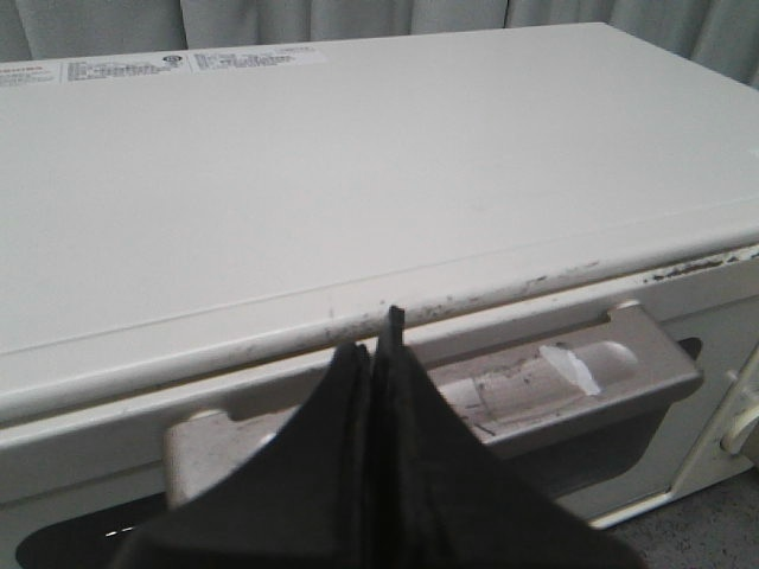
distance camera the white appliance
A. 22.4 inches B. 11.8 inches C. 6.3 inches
C
